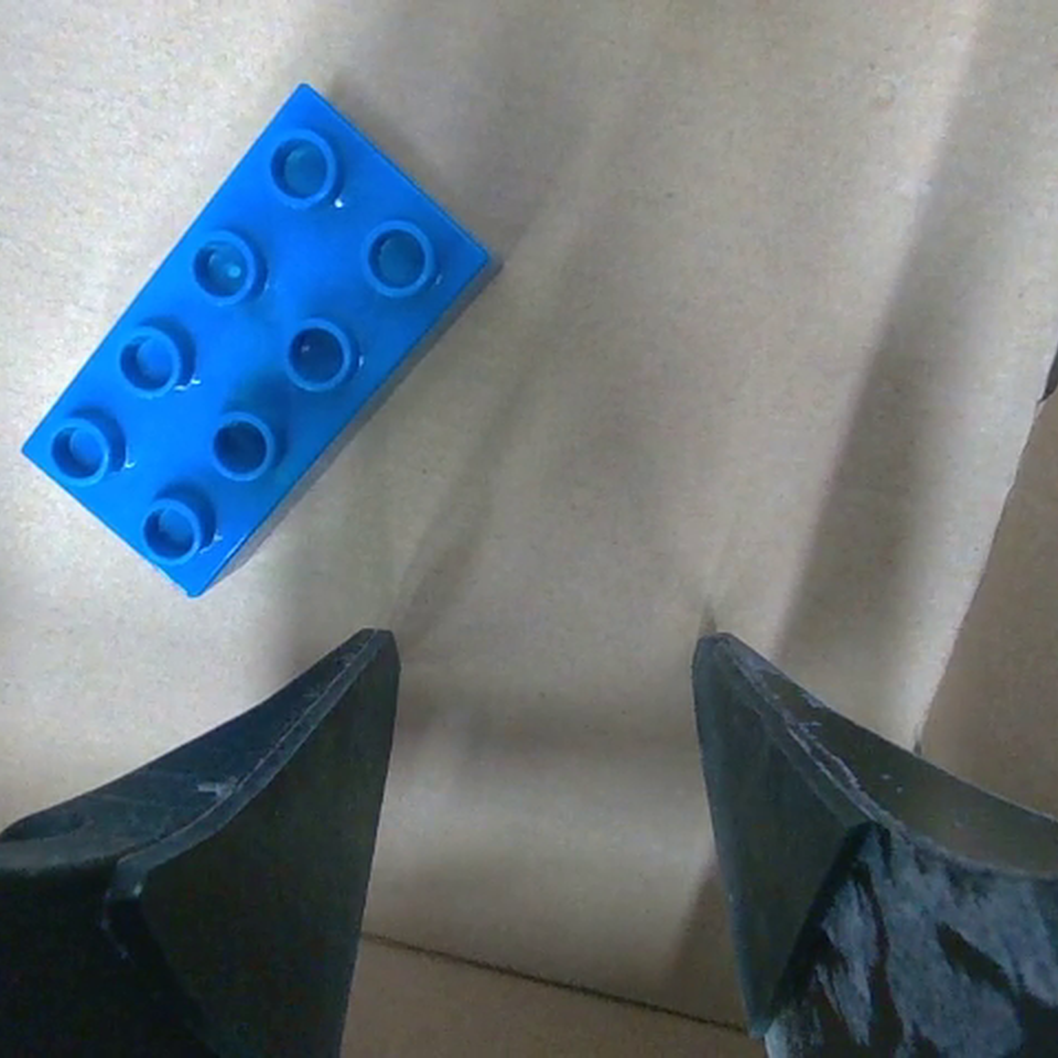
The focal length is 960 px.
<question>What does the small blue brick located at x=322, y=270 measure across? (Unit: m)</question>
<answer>0.031 m.</answer>
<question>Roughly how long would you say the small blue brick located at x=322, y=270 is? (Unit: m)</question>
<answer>0.063 m.</answer>
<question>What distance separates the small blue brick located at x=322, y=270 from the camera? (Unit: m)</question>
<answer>0.126 m.</answer>
